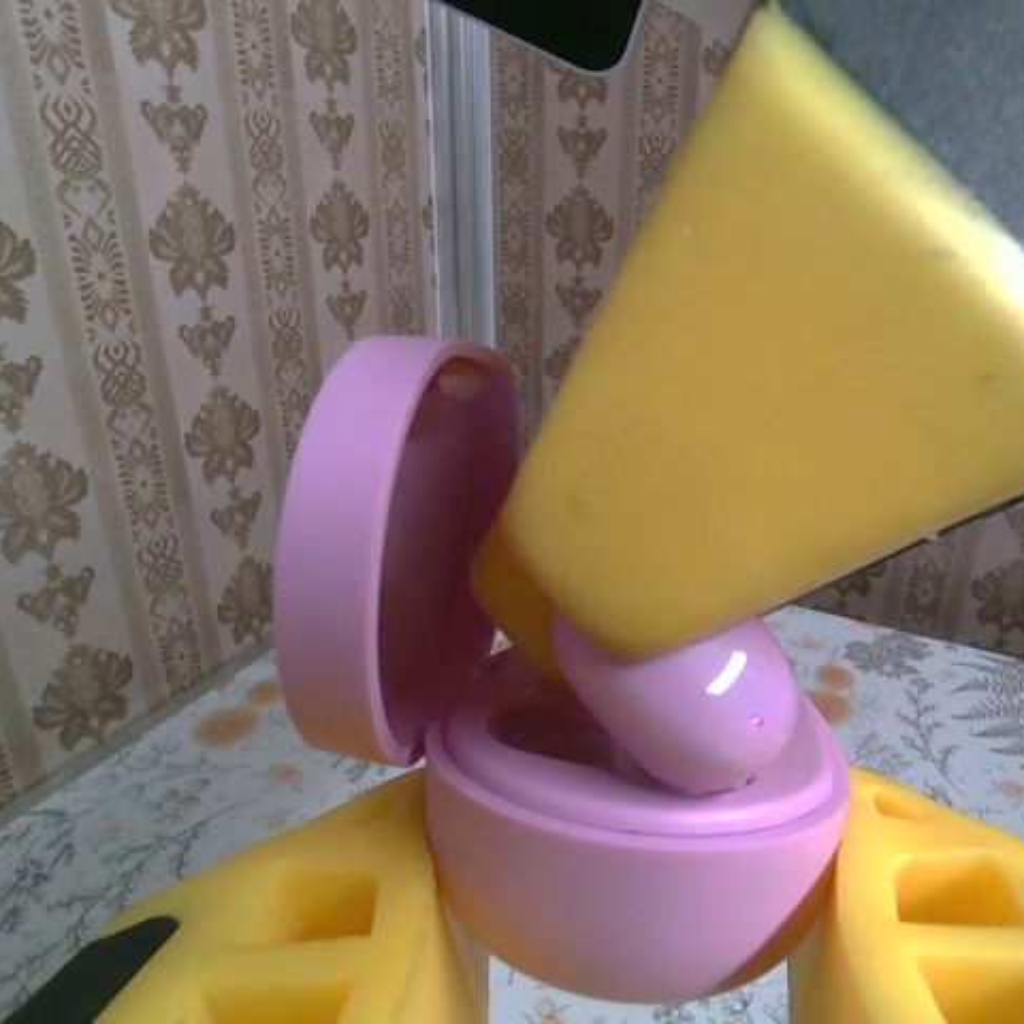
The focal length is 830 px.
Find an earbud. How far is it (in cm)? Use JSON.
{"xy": [694, 692], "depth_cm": 6.0}
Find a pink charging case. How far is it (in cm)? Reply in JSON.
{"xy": [643, 865], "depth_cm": 6.0}
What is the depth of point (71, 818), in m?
0.471
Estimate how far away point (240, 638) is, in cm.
65.4
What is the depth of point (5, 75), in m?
0.429
